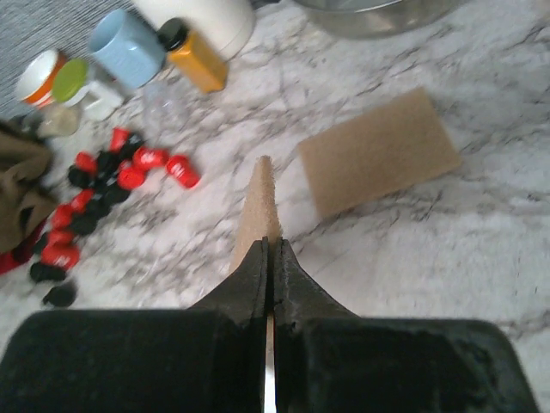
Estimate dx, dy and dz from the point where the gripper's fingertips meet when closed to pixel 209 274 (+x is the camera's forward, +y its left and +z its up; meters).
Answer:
(0.261, 0.076, -0.061)

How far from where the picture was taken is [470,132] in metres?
0.33

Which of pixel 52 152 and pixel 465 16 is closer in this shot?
pixel 465 16

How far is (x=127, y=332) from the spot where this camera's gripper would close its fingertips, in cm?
11.7

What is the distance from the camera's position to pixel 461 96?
0.34 meters

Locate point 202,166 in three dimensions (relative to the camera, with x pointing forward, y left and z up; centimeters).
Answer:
(47.2, 10.4, 5.9)

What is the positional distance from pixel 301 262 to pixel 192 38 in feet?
1.05

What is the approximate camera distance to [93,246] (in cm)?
52.0

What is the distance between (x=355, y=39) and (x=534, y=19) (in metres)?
0.18

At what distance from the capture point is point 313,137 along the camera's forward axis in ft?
1.31

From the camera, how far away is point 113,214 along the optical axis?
522 mm

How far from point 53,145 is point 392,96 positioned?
650 millimetres

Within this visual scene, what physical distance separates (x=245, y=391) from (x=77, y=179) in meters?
0.57

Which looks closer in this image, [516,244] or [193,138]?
[516,244]

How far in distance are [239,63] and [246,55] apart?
0.050 ft

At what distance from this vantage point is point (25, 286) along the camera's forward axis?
1.855 ft

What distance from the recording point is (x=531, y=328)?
0.858 ft

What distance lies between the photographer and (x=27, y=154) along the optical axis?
0.63 metres

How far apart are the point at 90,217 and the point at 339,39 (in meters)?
0.45

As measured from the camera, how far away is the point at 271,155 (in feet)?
1.40

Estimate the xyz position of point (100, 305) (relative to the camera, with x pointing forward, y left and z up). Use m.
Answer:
(0.473, 0.249, -0.136)

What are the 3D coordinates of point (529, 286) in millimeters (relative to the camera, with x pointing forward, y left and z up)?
(270, -205, -63)

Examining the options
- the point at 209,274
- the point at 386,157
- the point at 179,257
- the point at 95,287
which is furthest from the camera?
the point at 95,287

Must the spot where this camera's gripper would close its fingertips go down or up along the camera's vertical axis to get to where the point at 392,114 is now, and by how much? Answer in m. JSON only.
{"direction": "up", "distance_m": 0.119}

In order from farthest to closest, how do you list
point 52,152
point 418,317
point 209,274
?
point 52,152 → point 209,274 → point 418,317

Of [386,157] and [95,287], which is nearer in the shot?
[386,157]

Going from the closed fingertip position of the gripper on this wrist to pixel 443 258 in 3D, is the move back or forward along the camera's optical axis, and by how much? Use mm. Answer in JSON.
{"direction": "forward", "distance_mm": 155}
